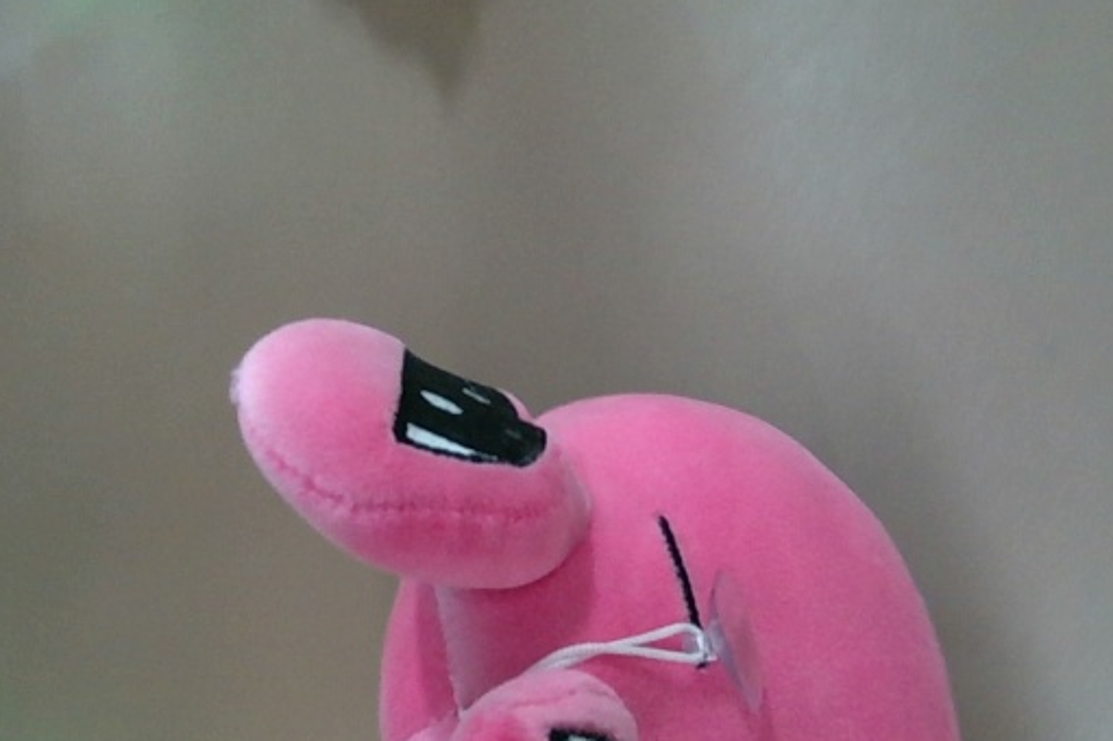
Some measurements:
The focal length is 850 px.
### Would the left-right distance between the ear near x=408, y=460 and the pink toy start shrinking if the ear rolled toward the left of the picture?
no

### Scanning the picture left to right like English text, which would you reach first, the pink toy or the ear?
the ear

